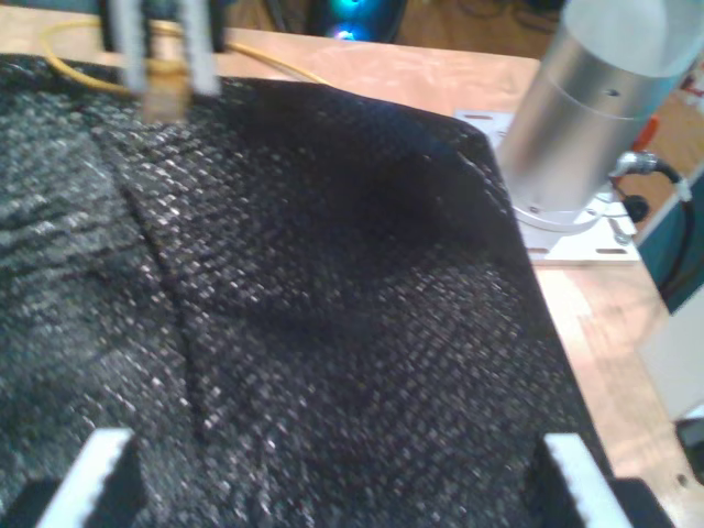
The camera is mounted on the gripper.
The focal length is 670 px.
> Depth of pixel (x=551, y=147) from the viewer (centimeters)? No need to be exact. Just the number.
54
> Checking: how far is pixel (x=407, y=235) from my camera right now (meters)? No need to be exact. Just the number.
0.44
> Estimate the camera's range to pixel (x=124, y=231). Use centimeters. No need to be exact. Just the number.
40
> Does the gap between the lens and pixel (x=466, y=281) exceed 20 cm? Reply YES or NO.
YES
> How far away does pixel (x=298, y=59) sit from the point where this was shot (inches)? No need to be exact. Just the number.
27
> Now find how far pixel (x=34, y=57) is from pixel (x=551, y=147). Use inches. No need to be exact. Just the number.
15
